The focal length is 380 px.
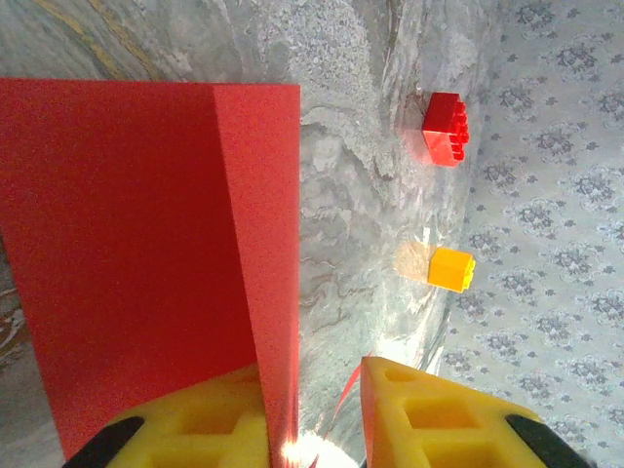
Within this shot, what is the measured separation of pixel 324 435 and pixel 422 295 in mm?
222

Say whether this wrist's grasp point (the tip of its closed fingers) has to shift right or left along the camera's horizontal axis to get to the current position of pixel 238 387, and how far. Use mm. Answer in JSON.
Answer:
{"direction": "left", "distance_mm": 17}

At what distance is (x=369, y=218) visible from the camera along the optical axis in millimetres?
229

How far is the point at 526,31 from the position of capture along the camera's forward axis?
0.55 metres

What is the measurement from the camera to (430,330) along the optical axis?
0.53 m

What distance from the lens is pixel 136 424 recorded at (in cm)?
6.2

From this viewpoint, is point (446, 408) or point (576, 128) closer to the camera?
point (446, 408)

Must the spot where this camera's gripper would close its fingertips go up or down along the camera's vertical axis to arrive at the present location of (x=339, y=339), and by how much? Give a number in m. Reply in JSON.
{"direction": "down", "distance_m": 0.029}

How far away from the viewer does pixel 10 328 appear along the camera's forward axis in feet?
0.24

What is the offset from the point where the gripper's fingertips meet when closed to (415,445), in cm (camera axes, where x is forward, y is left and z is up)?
(-3.7, -1.3, 0.4)

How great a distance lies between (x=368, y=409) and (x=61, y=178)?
7.4 cm

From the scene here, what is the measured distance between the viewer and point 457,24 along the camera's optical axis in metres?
0.30

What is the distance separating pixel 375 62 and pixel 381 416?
0.17m

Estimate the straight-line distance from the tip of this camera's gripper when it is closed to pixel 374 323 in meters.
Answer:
0.20

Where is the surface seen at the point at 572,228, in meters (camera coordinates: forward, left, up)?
(0.577, -0.390, 0.009)

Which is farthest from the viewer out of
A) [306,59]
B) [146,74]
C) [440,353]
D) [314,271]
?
[440,353]

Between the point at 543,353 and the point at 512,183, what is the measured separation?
29.2 cm

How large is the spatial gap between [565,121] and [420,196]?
1.254 ft

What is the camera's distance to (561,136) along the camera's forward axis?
55.8 centimetres

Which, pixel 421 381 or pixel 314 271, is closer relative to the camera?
pixel 421 381

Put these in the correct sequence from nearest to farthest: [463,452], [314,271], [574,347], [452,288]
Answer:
[463,452]
[314,271]
[452,288]
[574,347]

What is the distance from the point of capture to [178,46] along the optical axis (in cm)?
9.2

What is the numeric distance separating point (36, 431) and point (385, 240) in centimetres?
21.7

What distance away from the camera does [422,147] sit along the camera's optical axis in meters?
0.29

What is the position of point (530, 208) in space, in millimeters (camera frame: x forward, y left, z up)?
(599, -337, 42)

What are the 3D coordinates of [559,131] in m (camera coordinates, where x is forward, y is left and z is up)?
(0.557, -0.357, 0.152)
